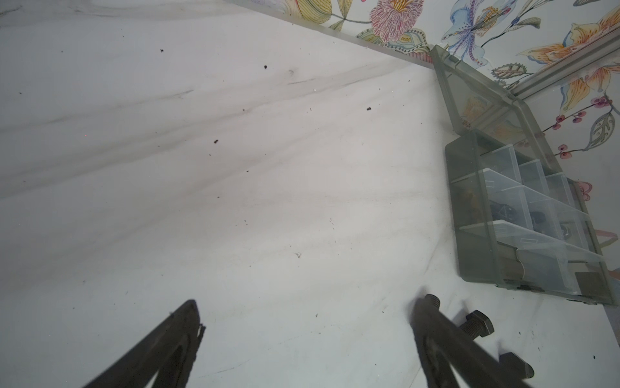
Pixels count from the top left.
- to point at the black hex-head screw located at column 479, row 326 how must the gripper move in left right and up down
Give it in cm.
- Right 19.3 centimetres, then down 15.2 centimetres
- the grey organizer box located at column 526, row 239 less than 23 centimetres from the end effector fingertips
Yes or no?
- No
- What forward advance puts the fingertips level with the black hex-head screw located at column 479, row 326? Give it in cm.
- 9.0 centimetres
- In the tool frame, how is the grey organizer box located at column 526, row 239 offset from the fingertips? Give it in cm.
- Right 30.1 centimetres, then down 10.4 centimetres, then forward 17.4 centimetres
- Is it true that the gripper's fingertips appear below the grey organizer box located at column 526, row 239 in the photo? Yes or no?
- Yes
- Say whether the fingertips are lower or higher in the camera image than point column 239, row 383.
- Higher
